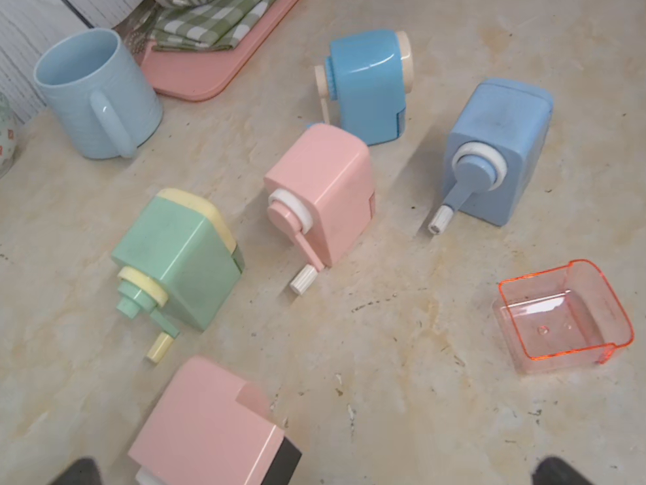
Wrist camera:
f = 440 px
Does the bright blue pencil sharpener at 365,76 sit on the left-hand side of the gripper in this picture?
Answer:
no
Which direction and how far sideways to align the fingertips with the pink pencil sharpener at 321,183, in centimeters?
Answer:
Approximately 1.1 centimeters to the right.
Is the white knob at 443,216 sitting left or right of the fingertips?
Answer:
Right for the white knob at 443,216.
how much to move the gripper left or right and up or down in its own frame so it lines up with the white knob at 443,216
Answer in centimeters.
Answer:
Go 10.1 centimeters to the right and 5.3 centimeters down.
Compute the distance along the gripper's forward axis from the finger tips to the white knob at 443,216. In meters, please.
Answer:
0.224 meters in the pointing direction.
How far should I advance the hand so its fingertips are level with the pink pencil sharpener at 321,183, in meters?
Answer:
That'd be 0.199 meters.
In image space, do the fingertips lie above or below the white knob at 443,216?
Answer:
The fingertips appear below the white knob at 443,216 in the shot.
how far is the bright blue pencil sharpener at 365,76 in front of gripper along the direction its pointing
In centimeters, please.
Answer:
29.5 centimeters more.
